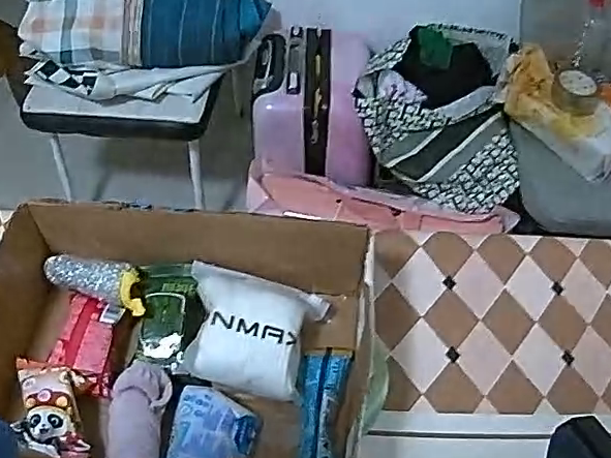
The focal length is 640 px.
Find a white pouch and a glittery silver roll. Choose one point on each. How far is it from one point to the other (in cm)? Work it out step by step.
White pouch: pixel (255, 332), depth ≈ 51.5 cm
Glittery silver roll: pixel (90, 272), depth ≈ 56.3 cm
Difference across the image ≈ 15.9 cm
Depth difference = 56.3 − 51.5 = 4.8 cm
Distance = √(difference across the image² + depth difference²) = √(15.9² + 4.8²) = 16.6 cm
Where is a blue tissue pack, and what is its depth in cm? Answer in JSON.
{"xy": [209, 440], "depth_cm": 47.7}
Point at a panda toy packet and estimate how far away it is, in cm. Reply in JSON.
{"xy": [49, 404], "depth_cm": 49.0}
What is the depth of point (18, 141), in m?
1.789
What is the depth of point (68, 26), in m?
1.175
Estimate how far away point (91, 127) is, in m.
1.243
